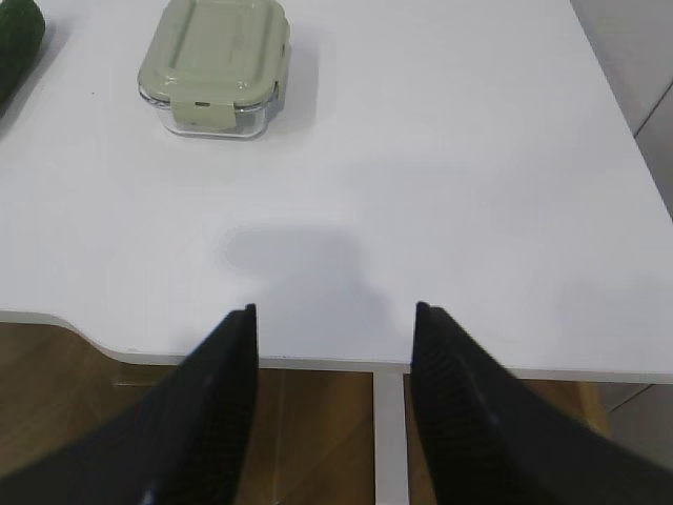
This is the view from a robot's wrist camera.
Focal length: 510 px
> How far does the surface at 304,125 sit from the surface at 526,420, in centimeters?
38.3 centimeters.
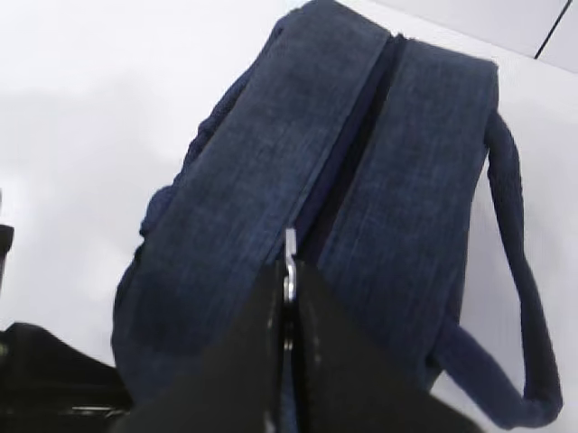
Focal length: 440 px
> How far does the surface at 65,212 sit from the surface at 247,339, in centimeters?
36.2 centimeters.
